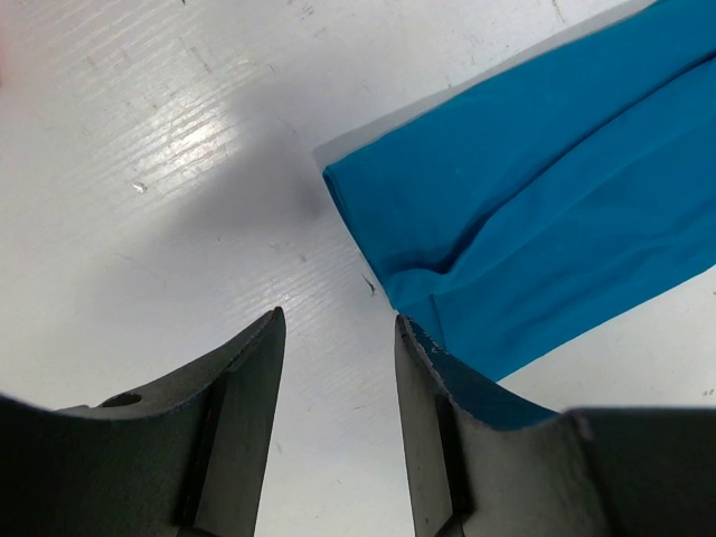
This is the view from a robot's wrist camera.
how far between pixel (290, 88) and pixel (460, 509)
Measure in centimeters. 18.2 centimeters.
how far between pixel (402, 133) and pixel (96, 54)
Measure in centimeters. 13.4 centimeters.
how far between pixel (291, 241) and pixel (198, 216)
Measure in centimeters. 4.6 centimeters.
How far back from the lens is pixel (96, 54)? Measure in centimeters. 17.8 centimeters.
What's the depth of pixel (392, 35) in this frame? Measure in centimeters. 19.9 centimeters.
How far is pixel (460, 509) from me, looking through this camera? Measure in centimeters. 6.7 centimeters.
